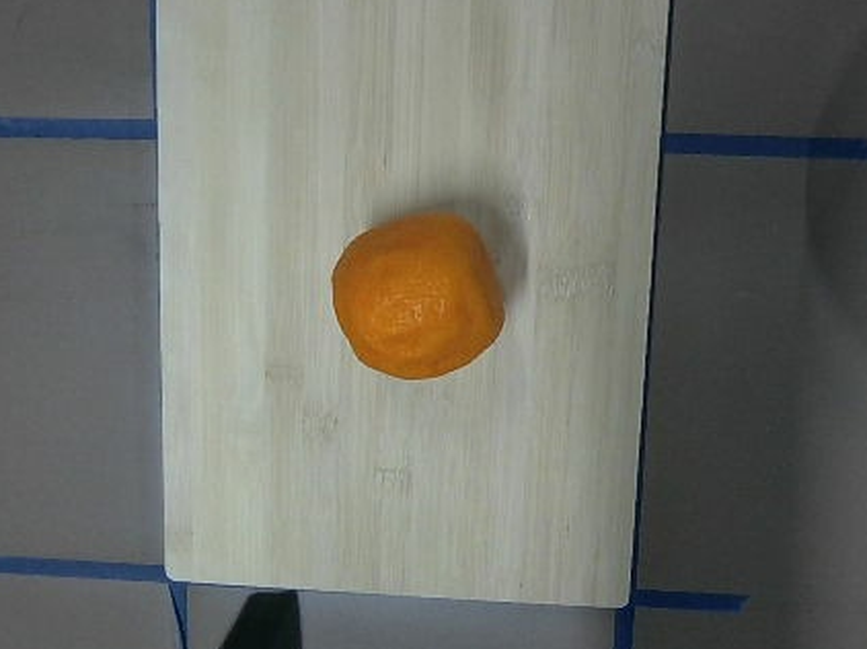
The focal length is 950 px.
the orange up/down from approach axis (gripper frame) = 2 cm up
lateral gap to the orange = 5 cm to the left
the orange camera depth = 40 cm
